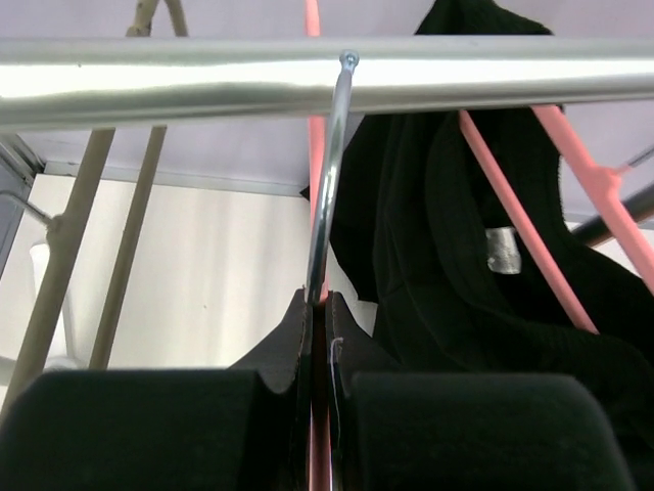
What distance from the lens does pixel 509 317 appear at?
254 mm

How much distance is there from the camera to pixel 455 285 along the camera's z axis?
0.950ft

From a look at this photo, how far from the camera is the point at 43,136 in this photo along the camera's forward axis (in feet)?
1.798

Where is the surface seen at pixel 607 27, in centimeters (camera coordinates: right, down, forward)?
(27.0, -21.5, 38.2)

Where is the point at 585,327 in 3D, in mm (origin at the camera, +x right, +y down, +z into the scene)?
(160, 49, 246)

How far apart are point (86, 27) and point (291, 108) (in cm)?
41.0

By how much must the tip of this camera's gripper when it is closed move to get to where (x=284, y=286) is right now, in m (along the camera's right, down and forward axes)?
(-0.062, 0.036, 0.432)

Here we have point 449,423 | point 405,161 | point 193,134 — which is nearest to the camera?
point 449,423

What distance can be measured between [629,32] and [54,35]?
1.872ft

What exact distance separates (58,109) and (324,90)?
6.0 cm

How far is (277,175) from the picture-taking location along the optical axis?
628 millimetres

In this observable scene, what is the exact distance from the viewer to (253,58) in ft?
0.306

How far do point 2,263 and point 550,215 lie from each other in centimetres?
64.8

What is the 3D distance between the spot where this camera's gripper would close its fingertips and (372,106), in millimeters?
73

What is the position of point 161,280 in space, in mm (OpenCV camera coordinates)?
(-233, 44, 554)

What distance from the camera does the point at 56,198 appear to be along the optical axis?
57.1 cm

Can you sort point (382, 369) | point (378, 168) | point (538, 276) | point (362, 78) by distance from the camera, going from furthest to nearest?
point (378, 168) → point (538, 276) → point (362, 78) → point (382, 369)

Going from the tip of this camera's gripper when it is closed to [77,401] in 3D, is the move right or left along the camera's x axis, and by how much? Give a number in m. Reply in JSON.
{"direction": "left", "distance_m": 0.019}

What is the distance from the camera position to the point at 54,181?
22.87 inches

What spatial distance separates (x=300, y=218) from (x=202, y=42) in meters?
0.535

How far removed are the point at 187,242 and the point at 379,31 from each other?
1.248 ft

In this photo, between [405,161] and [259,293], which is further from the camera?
[259,293]

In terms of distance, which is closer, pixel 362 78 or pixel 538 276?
pixel 362 78

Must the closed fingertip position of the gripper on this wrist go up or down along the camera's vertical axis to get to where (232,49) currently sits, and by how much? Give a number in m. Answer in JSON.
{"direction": "up", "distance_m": 0.066}

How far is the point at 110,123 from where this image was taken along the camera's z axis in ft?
0.302

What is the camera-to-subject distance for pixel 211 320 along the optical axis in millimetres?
545
